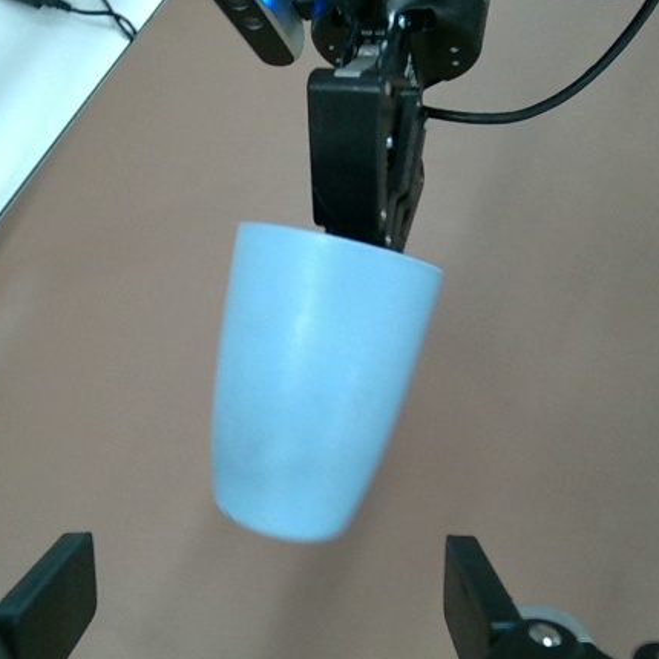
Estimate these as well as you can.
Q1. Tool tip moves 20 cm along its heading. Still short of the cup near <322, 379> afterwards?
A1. No

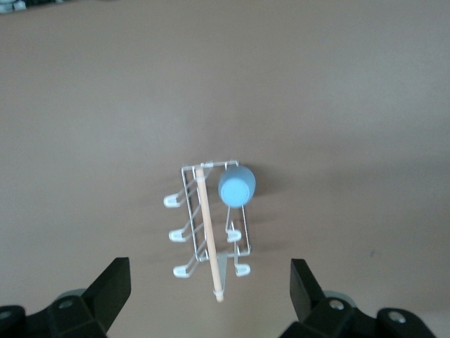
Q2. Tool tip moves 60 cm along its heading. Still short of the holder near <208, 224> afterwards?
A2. No

